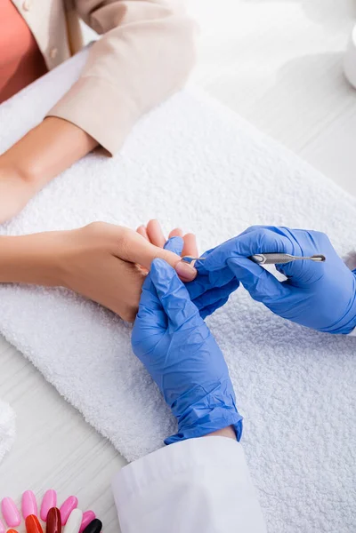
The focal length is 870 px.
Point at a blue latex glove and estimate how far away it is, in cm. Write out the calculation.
Position in the image: (183, 356)
Endpoints: (151, 266), (212, 431)
Apparent size = √((212 − 151)² + (431 − 266)²) = 176 px
Physical size ≈ 15.9 cm
Depth = focal length × physical size / apparent size = 870 × 15.9 / 176 = 78.6 cm
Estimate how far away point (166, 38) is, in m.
0.969
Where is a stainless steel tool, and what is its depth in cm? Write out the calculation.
Position in the image: (269, 258)
Endpoints: (182, 259), (324, 258)
Apparent size = √((324 − 182)² + (259 − 258)²) = 142 px
Physical size ≈ 12.6 cm
Depth = focal length × physical size / apparent size = 870 × 12.6 / 142 = 77.2 cm
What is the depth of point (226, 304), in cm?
86.4
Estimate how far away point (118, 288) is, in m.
0.829
